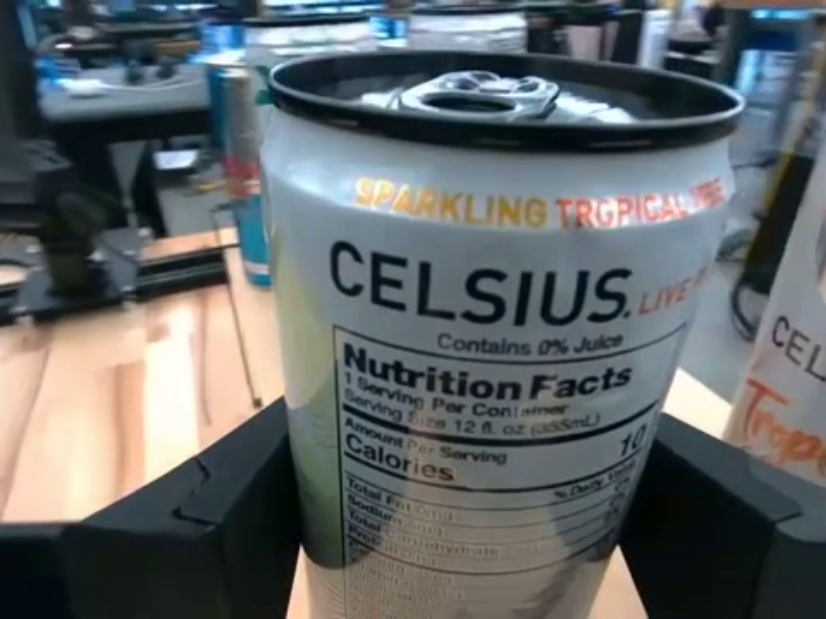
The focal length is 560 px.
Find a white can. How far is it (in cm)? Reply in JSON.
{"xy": [477, 28], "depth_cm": 24.6}
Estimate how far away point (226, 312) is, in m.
0.62
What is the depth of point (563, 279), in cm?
5.5
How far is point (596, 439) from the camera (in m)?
0.07
